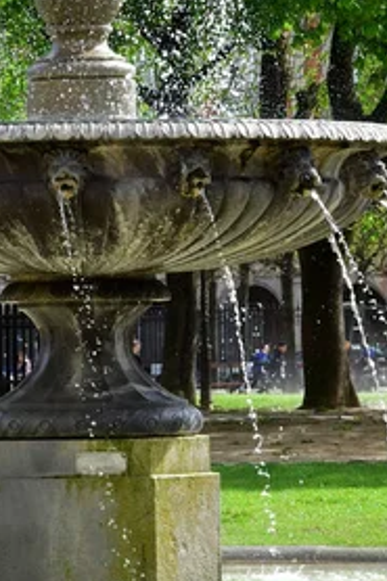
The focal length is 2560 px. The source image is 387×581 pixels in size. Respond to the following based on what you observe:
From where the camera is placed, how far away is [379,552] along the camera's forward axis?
10543 millimetres

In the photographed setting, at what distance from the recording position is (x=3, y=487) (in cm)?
880

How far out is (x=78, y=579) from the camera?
864 cm

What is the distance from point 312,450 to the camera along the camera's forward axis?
74.6 feet

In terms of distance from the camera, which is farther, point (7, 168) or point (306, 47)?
point (306, 47)

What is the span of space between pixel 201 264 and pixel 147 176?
97 cm

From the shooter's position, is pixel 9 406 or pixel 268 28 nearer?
pixel 9 406

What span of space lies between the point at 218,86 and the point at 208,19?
6.61 ft

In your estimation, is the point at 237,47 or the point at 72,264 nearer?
the point at 72,264

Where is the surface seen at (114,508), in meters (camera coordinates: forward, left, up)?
(8.68, 0.27, -0.74)

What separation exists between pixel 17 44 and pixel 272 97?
5.92 metres

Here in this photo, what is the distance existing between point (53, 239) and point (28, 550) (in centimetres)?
108

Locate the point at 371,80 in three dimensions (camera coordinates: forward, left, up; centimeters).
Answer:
(3227, -225, 265)

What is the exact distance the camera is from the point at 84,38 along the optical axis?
9747 millimetres

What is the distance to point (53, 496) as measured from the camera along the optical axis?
8.71 metres

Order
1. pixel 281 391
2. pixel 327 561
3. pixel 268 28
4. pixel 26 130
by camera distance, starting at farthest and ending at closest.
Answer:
pixel 281 391 → pixel 268 28 → pixel 327 561 → pixel 26 130

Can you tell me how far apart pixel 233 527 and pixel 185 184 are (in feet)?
22.0

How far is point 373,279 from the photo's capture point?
7582cm

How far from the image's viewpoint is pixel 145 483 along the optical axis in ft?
28.6

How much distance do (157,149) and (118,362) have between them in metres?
1.27

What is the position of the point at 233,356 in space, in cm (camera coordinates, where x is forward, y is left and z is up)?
(5874, -91, -151)

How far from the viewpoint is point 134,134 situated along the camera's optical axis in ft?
26.6

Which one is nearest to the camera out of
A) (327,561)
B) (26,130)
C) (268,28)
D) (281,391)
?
(26,130)
